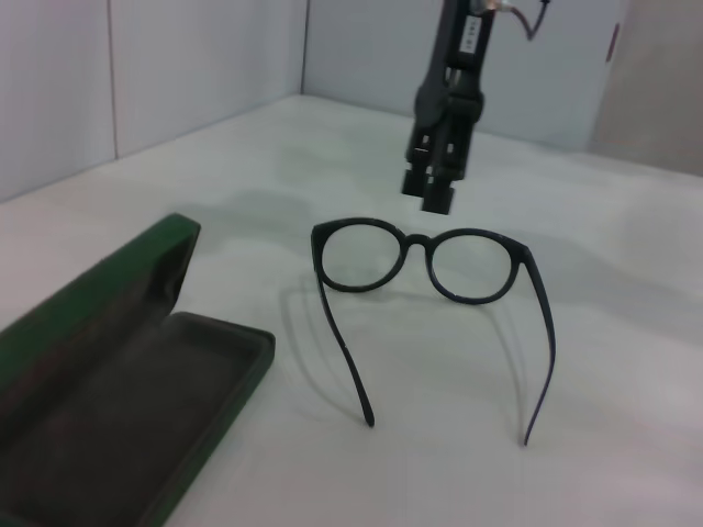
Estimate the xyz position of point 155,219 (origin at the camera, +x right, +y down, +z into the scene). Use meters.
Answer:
(-0.150, -0.038, 0.534)

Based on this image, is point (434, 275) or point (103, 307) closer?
point (103, 307)

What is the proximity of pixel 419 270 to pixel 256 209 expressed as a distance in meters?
0.158

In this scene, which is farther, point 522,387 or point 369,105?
point 369,105

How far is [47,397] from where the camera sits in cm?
28.9

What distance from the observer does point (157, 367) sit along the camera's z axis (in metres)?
0.346

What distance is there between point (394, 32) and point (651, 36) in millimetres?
302

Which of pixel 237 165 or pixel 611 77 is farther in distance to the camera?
pixel 611 77

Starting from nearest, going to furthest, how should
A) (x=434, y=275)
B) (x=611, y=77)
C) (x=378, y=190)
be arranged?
(x=434, y=275) → (x=378, y=190) → (x=611, y=77)

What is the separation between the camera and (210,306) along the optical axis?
0.429m

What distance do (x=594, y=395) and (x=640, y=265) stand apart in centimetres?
20.9

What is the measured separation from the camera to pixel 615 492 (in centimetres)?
32.0

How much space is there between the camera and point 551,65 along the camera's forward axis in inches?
31.91

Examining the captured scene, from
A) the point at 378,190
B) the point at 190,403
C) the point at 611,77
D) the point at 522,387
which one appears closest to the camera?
the point at 190,403

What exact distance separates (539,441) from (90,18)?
0.457m

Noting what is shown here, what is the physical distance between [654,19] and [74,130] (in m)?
0.632

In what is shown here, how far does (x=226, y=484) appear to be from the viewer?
0.299 m

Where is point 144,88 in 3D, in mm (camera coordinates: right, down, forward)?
(-184, -164, 620)

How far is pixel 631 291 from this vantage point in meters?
0.510

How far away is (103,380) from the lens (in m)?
0.328

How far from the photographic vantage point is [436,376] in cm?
38.8

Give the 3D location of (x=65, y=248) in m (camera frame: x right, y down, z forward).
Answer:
(-0.197, -0.013, 0.477)

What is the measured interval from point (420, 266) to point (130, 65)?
31.4 centimetres
